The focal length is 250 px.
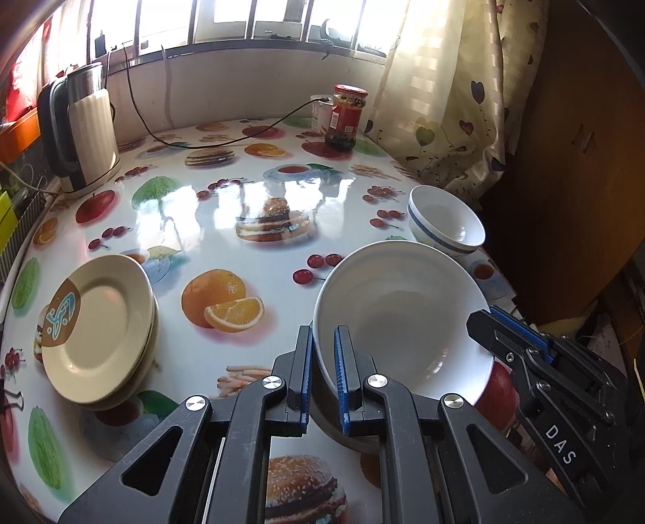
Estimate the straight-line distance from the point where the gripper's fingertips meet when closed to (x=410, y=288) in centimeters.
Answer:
6.9

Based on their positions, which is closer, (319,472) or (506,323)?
(506,323)

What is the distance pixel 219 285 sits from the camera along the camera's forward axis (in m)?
0.23

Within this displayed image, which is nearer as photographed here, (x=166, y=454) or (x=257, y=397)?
(x=166, y=454)

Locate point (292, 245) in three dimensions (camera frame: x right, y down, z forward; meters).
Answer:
(-0.031, -0.027, 0.276)

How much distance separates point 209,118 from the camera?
498 mm

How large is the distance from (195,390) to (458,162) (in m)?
0.75

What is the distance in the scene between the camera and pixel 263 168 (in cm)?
37.5

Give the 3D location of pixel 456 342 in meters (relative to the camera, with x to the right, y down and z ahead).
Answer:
(0.089, 0.047, 0.140)

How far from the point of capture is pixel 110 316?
0.16m

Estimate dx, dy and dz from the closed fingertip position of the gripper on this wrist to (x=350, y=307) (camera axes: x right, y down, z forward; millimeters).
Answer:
(18, -13, 14)

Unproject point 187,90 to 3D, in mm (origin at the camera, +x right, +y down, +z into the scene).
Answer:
(-320, -433, 413)

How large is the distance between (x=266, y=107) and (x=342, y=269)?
602 millimetres

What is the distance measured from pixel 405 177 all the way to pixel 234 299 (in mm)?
384

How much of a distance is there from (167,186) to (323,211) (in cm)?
24.6

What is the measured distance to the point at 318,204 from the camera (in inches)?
13.05

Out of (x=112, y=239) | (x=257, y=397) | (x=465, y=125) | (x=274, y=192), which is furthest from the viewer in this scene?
(x=465, y=125)

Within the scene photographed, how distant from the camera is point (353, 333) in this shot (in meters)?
0.14

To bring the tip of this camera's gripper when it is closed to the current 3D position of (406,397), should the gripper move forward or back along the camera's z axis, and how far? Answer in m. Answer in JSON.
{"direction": "back", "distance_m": 0.062}

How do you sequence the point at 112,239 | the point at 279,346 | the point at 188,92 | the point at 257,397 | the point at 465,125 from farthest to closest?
the point at 465,125 > the point at 188,92 > the point at 112,239 > the point at 279,346 > the point at 257,397

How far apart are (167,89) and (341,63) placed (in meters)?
0.45

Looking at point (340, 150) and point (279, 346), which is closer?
point (279, 346)

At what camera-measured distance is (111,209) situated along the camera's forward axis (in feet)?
0.87

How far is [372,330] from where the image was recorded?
0.15 m

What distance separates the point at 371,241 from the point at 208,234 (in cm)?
19.8

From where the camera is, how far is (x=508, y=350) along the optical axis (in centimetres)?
9.6

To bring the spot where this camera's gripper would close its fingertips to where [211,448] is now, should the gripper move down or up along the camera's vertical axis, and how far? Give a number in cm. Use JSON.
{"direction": "down", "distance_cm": 2.2}
